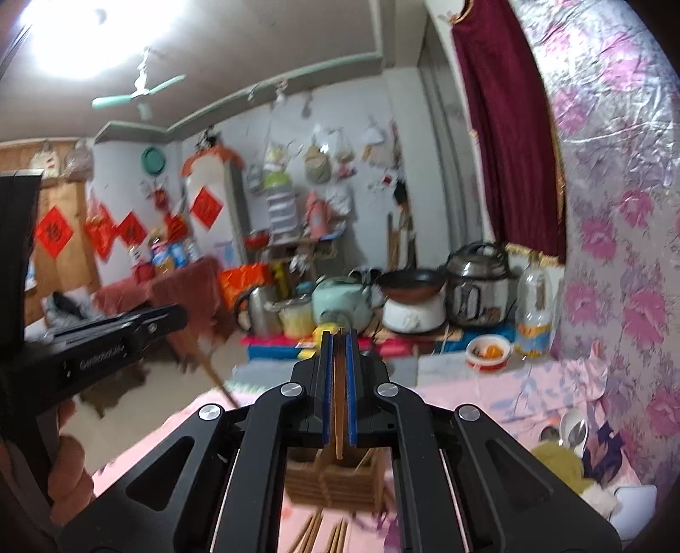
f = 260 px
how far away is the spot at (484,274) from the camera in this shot Around 0.77 metres.
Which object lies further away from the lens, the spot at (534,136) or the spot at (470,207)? My answer is the spot at (470,207).
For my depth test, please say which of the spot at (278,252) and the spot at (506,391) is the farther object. The spot at (278,252), by depth.
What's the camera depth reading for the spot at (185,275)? I'd say 1.68 metres.
